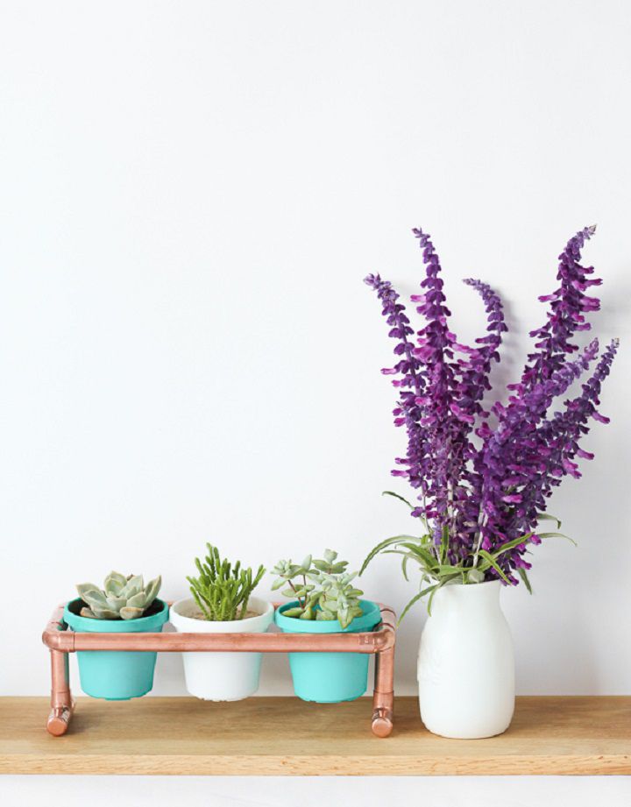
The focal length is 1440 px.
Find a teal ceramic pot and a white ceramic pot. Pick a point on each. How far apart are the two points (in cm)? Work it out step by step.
Teal ceramic pot: pixel (116, 662), depth ≈ 126.6 cm
White ceramic pot: pixel (467, 664), depth ≈ 125.7 cm
Offset across the image ≈ 30.7 cm
Depth offset = 126.6 − 125.7 = 0.9 cm
Straight-line distance = √(offset across the image² + depth offset²) = √(30.7² + 0.9²) = 30.7 cm
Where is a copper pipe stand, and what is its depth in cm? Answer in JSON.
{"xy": [223, 643], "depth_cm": 124.4}
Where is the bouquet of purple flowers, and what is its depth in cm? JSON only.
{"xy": [480, 440], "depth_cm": 134.1}
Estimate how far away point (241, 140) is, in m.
1.331
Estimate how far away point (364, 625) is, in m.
1.270
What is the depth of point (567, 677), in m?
1.371
